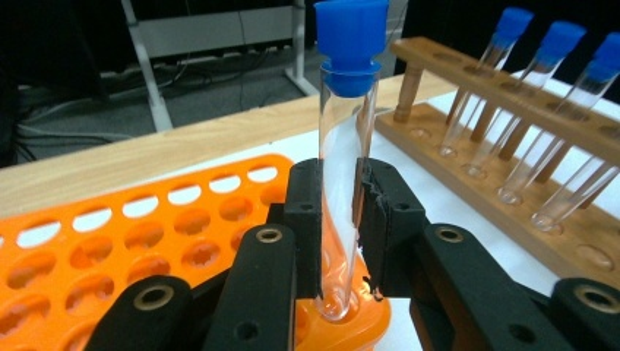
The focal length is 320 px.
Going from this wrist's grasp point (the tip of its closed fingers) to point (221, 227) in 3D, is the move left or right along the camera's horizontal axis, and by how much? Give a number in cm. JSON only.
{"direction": "left", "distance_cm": 5.3}

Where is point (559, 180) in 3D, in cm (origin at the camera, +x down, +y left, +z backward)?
(0.4, -20.8, -26.3)

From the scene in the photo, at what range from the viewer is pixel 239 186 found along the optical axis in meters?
0.178

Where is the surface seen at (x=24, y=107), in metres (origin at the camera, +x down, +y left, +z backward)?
(-0.328, 1.363, -1.501)

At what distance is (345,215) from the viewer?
8.2 centimetres

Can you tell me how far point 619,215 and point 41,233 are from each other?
379mm

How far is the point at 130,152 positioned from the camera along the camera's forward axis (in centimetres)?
30.8

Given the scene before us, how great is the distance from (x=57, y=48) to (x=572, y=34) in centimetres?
163.6

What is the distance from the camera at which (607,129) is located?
17.2 cm

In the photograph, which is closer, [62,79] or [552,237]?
[552,237]

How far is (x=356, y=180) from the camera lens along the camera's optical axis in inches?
3.04

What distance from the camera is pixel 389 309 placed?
0.130m

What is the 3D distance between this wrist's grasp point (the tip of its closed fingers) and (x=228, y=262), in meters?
0.062

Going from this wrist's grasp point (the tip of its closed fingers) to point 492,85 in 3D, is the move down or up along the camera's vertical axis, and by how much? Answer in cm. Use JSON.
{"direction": "up", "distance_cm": 6.6}

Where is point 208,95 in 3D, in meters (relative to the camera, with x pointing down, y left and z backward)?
(-0.421, 0.533, -1.661)

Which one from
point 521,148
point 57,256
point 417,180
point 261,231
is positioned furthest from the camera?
point 521,148

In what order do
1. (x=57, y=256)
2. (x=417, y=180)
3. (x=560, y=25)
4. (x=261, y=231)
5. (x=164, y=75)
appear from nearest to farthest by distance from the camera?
(x=261, y=231), (x=57, y=256), (x=560, y=25), (x=417, y=180), (x=164, y=75)

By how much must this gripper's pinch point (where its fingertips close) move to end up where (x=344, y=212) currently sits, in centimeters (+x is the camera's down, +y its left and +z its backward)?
(0.2, 0.1, 3.2)

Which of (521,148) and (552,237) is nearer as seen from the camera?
(552,237)

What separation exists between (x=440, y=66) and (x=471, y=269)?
0.206m

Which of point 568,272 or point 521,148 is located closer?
point 568,272

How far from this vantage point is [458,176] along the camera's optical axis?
9.65 inches

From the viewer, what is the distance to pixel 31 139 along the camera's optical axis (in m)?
1.322

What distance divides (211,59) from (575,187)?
6.919 ft

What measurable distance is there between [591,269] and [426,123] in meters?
0.166

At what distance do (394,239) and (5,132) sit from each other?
1667 mm

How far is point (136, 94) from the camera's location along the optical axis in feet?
5.412
